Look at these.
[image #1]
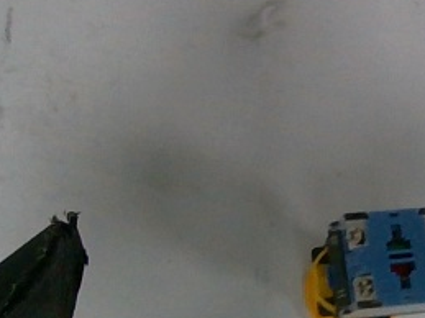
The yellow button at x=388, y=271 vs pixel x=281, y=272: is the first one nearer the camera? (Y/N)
Y.
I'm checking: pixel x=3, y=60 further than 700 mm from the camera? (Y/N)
N.
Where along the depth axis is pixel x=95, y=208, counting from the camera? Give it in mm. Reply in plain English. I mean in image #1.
It's 281 mm away.
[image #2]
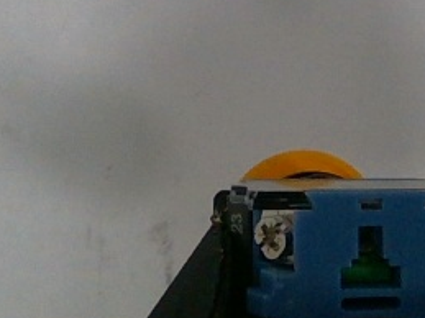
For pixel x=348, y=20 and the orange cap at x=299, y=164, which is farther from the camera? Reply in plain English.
Pixel x=348, y=20, I'd say.
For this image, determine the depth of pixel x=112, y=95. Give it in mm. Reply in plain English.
About 222 mm from the camera.
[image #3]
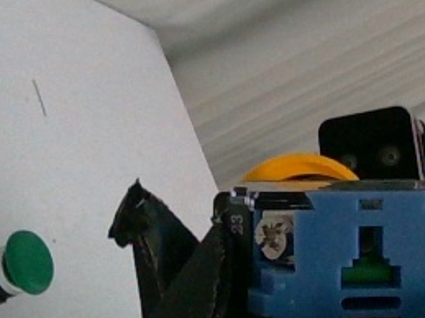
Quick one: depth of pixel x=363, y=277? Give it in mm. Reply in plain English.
86 mm or so.
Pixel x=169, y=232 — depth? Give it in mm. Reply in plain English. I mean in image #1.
Roughly 278 mm from the viewpoint.
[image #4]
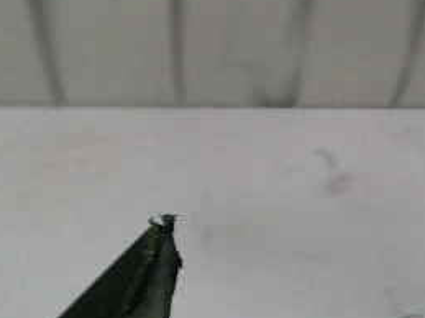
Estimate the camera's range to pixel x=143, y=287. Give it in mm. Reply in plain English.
Looks like 87 mm.
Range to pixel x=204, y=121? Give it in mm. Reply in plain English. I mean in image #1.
Roughly 296 mm.
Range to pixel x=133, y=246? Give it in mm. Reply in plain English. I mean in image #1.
275 mm, roughly.
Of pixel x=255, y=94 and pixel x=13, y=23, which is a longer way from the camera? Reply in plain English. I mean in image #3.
Pixel x=255, y=94 is more distant.
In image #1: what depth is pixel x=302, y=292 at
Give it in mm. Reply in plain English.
Close to 269 mm.
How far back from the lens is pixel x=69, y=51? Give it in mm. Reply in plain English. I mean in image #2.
Roughly 224 mm.
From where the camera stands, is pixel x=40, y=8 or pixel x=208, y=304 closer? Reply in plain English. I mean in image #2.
I'd say pixel x=208, y=304.
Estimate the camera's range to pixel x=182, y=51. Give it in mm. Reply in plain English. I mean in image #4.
640 mm.
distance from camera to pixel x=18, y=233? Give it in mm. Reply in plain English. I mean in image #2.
It's 215 mm away.
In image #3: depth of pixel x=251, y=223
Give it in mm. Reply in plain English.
Its depth is about 88 mm.
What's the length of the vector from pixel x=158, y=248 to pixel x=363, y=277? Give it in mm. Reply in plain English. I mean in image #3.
Approximately 77 mm.
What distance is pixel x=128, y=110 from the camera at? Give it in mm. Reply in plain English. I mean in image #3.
It's roughly 778 mm from the lens.
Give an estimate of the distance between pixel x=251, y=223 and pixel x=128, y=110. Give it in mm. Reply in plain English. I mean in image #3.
701 mm or so.
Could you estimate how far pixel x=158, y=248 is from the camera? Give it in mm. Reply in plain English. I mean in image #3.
156 mm or so.
